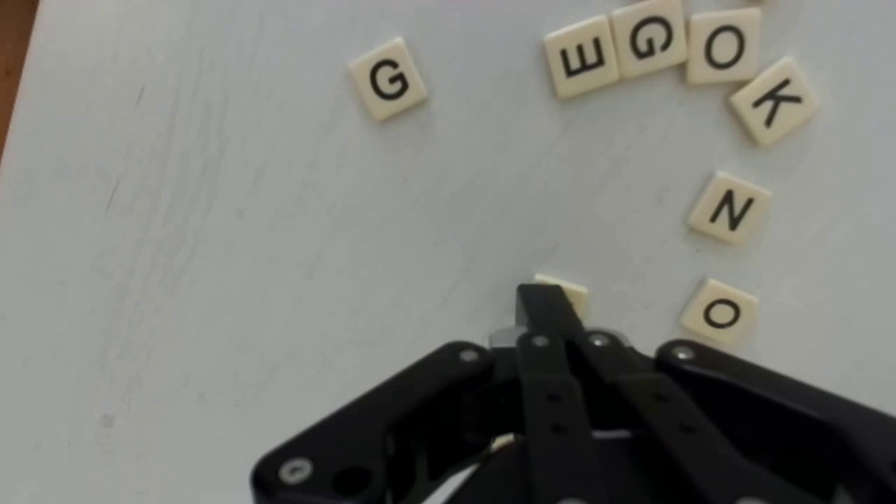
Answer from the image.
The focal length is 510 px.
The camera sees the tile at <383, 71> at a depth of 0.153 metres.
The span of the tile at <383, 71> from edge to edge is 0.019 metres.
